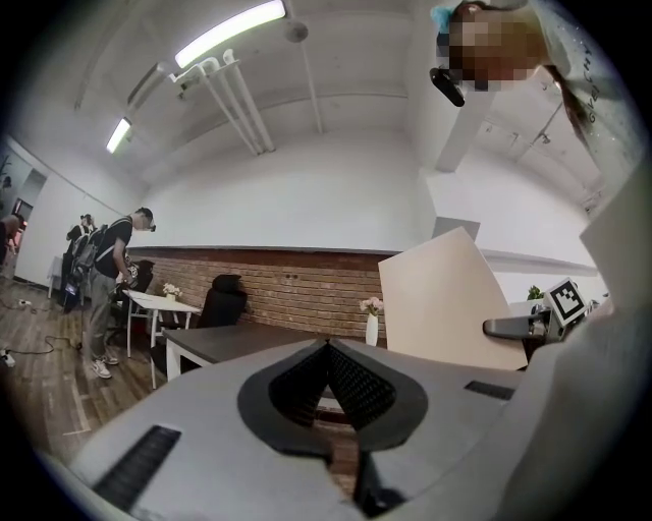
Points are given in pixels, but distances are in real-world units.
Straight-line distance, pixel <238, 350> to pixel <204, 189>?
Roughly 226 cm in a straight line.
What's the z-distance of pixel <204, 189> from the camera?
172 cm from the camera.
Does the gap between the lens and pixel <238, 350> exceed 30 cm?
yes
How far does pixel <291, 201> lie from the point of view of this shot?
I'd estimate 140 cm.
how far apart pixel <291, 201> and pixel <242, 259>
Roughly 76 cm in a straight line.
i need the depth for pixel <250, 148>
About 161 cm from the camera.
